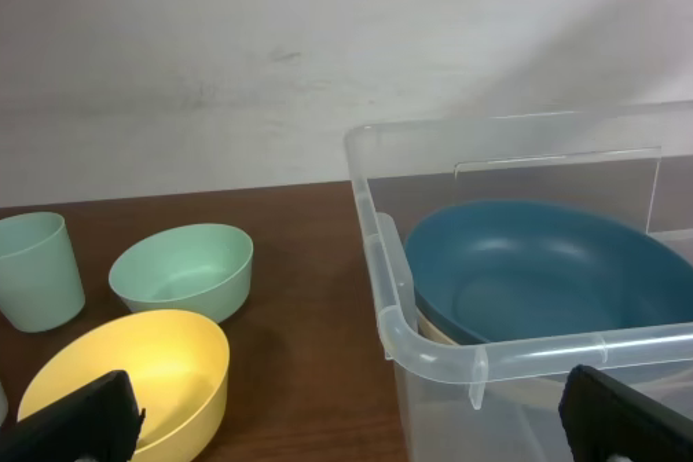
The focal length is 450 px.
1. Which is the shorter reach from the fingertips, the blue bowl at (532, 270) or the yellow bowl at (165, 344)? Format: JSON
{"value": "yellow bowl"}
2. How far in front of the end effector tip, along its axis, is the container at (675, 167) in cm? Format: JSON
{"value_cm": 32.6}
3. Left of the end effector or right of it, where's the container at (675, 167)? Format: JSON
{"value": "right"}
